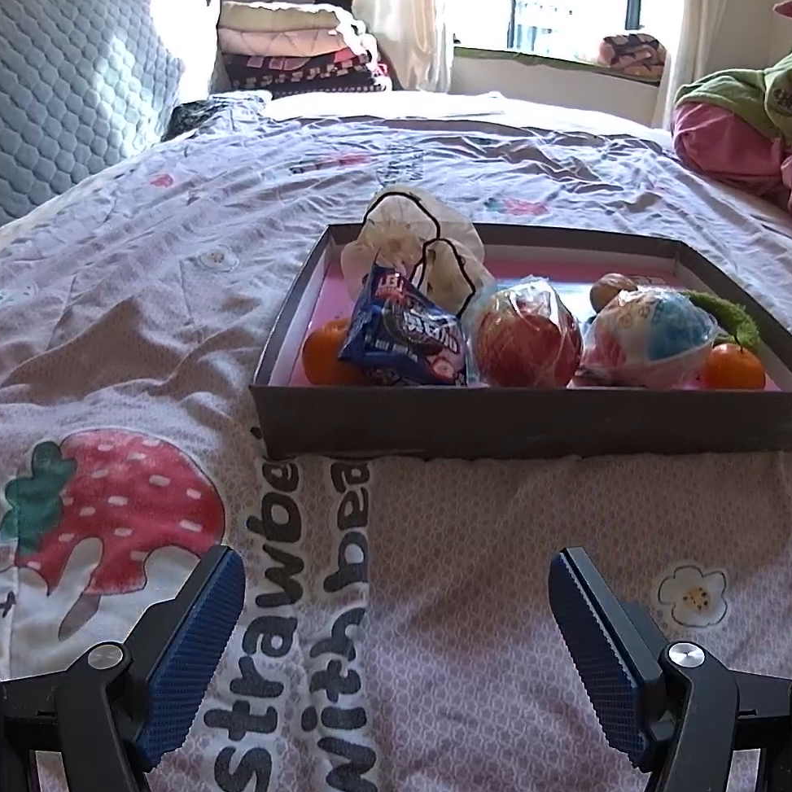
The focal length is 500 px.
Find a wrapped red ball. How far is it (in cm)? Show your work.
Pixel: (528, 343)
Endpoints: (475, 330), (581, 334)
Span in pixels = √((581 - 475)² + (334 - 330)²) = 106 px
Actual span ≈ 4.6 cm
Distance = focal length × actual span / span in pixels = 500 × 4.6 / 106 = 21.7 cm
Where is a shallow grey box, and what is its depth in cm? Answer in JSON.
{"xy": [540, 425], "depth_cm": 20.6}
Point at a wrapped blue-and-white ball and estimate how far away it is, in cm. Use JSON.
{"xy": [650, 335], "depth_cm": 20.7}
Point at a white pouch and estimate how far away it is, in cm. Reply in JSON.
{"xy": [418, 246], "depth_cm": 28.2}
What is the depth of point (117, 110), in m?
0.834
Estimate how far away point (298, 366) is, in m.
0.262
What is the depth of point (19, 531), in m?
0.174
